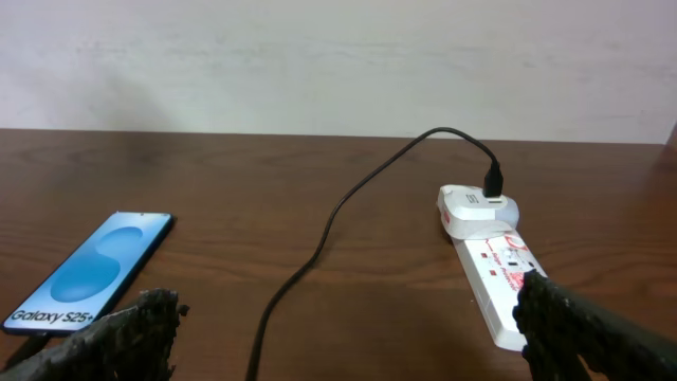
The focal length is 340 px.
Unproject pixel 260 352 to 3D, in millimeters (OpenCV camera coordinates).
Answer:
(-57, 124, 259)

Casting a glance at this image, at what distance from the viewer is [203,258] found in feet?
1.135

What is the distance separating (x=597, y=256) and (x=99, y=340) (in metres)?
0.430

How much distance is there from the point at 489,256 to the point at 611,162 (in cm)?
38.1

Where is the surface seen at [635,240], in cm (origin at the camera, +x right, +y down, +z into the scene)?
(33.1, 5.7, 37.6)

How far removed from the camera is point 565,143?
0.598 meters

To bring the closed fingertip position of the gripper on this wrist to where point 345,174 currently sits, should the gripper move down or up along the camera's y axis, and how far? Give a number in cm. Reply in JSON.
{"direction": "up", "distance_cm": 5.7}

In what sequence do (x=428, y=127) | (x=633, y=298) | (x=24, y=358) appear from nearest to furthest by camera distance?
1. (x=24, y=358)
2. (x=633, y=298)
3. (x=428, y=127)

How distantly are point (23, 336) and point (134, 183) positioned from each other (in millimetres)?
237

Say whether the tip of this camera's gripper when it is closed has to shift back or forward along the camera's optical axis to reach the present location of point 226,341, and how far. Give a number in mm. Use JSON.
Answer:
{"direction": "forward", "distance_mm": 173}

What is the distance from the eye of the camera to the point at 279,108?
0.605 metres

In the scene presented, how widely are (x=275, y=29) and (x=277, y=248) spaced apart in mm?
362

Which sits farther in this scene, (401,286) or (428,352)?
(401,286)

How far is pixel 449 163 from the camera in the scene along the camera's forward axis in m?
0.526

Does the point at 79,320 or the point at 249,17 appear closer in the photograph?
the point at 79,320

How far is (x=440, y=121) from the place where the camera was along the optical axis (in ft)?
1.988

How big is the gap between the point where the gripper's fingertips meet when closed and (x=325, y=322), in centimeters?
20.4

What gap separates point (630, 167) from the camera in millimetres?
522

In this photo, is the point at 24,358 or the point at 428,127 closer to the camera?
the point at 24,358

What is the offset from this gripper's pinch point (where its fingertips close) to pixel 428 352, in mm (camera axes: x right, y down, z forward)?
(72, 90, 166)

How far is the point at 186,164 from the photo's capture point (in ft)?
1.697

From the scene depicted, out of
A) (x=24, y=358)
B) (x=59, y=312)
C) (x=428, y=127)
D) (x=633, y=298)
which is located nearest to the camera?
(x=24, y=358)

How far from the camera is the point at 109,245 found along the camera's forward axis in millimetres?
347

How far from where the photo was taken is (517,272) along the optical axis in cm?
29.9

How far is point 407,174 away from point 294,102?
240 millimetres

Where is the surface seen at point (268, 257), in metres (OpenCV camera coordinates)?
(-0.068, 0.070, 0.349)

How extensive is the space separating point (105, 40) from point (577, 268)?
0.729 m
